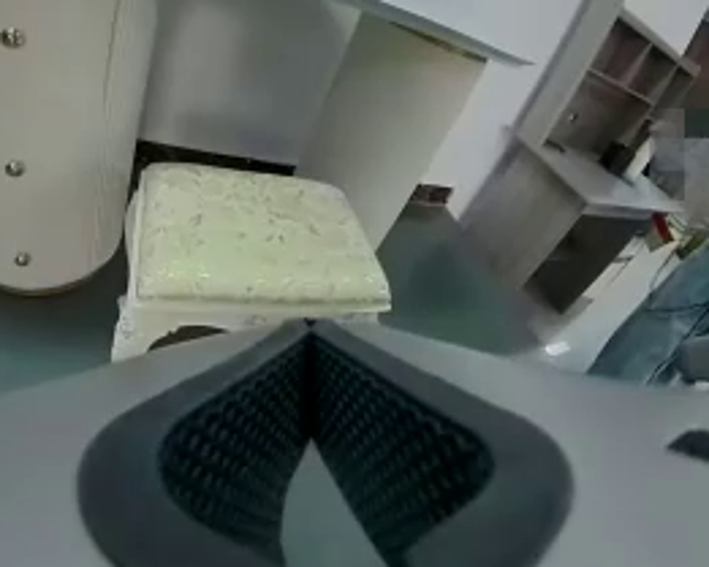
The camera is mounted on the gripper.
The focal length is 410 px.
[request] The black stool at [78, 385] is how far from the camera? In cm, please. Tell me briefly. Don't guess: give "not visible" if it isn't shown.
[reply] not visible
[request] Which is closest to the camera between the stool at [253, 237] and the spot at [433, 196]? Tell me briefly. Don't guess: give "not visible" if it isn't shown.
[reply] The stool at [253, 237] is closest.
